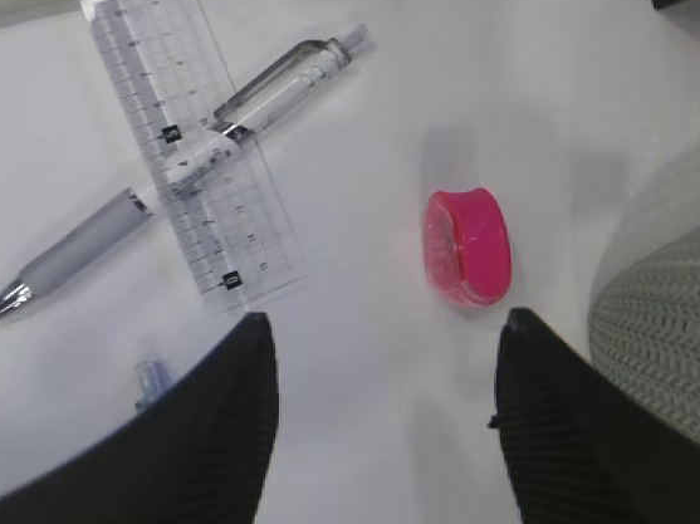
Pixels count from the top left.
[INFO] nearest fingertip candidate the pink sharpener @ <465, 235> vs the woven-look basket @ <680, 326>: the pink sharpener
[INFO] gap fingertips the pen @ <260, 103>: 11.0 centimetres
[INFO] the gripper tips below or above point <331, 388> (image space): above
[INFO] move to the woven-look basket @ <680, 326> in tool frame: right 8.6 centimetres; down 3.5 centimetres; forward 4.7 centimetres
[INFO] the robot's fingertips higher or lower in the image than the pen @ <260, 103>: lower
